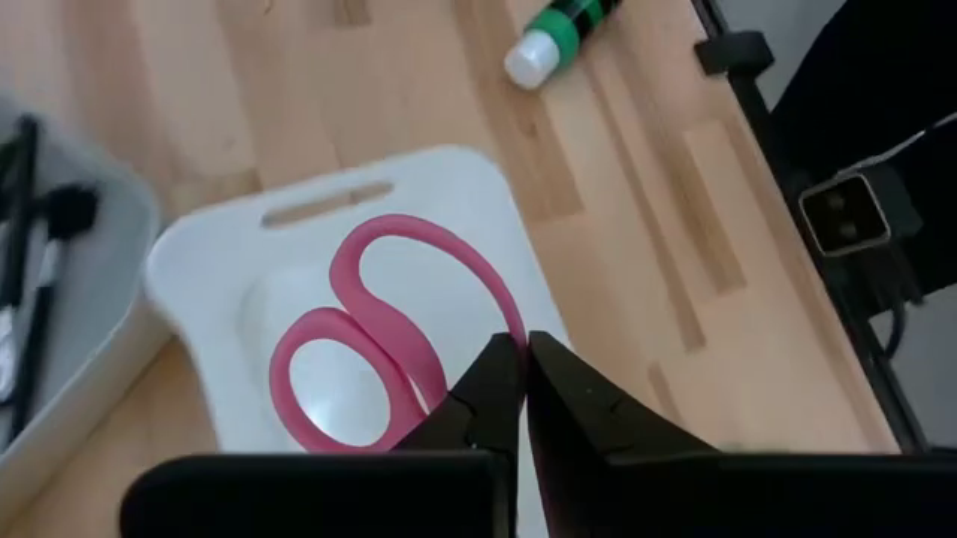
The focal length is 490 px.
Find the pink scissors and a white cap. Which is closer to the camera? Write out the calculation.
Pink scissors: pixel (370, 328), depth: about 10.1 cm
White cap: pixel (533, 59), depth: about 28.3 cm
Compare the depths: 10.1 < 28.3
Closer: pink scissors
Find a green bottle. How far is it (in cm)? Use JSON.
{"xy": [559, 29], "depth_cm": 28.7}
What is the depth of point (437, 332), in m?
0.26
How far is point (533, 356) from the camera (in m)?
0.09
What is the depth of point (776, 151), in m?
0.33
